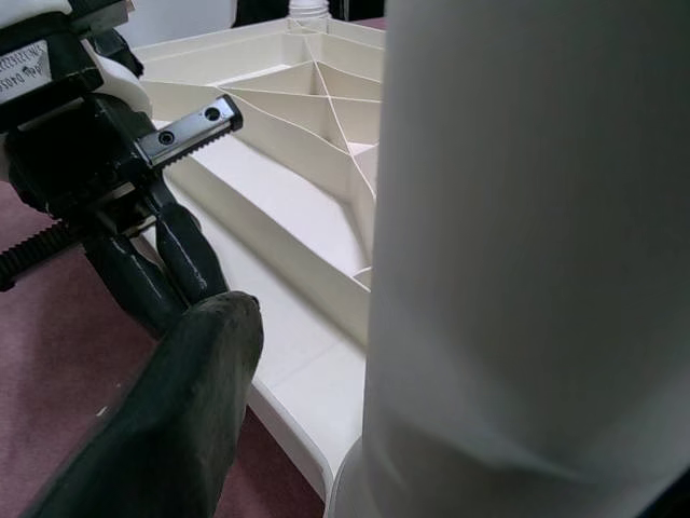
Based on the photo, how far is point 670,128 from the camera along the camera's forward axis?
6.5cm

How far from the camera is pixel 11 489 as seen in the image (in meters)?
0.175

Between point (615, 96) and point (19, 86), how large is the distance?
0.486 feet

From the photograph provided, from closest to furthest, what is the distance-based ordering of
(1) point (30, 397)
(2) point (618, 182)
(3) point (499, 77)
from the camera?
(2) point (618, 182) → (3) point (499, 77) → (1) point (30, 397)

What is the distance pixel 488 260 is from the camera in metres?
0.069

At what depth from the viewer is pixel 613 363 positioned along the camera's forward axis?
6.7cm

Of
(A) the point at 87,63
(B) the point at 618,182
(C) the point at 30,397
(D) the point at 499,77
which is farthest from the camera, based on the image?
(C) the point at 30,397

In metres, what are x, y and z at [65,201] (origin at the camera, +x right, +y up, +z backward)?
(-0.094, 0.018, -0.143)

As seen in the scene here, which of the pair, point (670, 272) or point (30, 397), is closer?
point (670, 272)

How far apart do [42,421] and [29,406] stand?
0.012 metres

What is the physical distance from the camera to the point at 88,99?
0.133 m

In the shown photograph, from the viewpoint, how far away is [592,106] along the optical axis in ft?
0.243

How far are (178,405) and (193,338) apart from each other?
13 millimetres

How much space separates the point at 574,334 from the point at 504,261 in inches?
0.60

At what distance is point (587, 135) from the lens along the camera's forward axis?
5.4 cm

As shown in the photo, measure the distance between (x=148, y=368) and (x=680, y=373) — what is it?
0.082m

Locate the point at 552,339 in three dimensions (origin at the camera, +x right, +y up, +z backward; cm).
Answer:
(3.2, -1.3, -6.8)

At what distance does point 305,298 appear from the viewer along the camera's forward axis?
0.745 feet

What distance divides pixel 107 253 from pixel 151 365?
0.096m

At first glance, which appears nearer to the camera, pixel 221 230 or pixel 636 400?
pixel 636 400

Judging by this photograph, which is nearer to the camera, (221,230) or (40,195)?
(40,195)

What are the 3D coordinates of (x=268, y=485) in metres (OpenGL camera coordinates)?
(-0.031, -0.091, -0.170)

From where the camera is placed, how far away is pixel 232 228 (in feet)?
0.852
